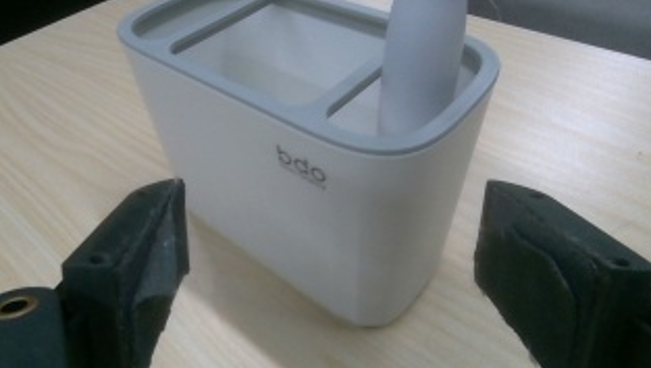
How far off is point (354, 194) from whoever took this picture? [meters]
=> Around 0.142m.
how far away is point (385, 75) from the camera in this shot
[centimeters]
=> Maybe 14.7cm.
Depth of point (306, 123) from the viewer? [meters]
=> The camera is 0.135m from point (306, 123).
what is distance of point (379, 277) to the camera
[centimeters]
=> About 17.5cm.
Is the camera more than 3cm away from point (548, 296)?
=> Yep
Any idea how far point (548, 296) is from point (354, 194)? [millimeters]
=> approx 71mm
